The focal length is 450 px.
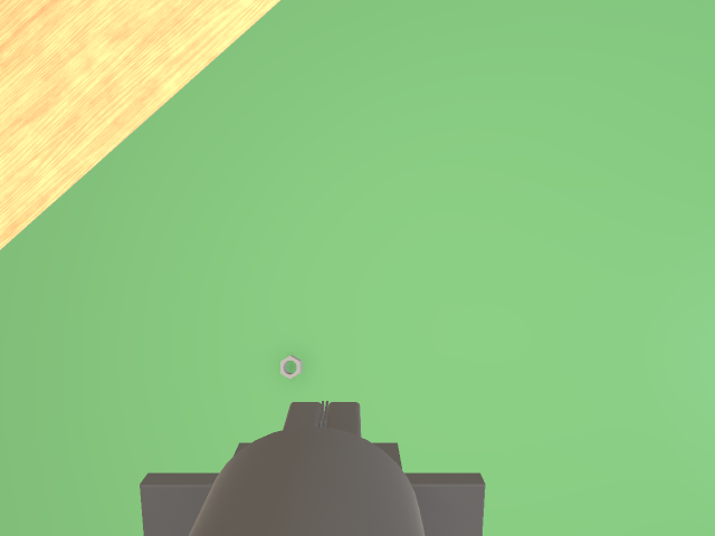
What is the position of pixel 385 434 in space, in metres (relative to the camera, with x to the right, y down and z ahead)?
(0.014, 0.079, 0.214)

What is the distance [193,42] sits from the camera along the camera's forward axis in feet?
4.23

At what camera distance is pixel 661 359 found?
206 mm

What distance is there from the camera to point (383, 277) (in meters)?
0.22

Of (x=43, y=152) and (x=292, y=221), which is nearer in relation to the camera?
(x=292, y=221)

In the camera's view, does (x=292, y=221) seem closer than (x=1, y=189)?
Yes

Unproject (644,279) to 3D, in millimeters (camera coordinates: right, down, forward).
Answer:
(134, 5, 212)

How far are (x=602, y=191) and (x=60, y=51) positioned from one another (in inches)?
63.30

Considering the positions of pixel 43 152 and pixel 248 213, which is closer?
pixel 248 213

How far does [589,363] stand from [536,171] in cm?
9.5

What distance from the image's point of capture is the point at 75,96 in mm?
1307

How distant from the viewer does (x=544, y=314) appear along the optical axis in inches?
8.43

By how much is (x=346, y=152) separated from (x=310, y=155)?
0.02 metres

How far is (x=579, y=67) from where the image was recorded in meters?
0.23

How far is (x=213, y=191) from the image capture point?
0.24 meters

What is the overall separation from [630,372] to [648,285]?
41mm

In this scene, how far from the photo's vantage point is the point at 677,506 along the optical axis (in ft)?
0.65
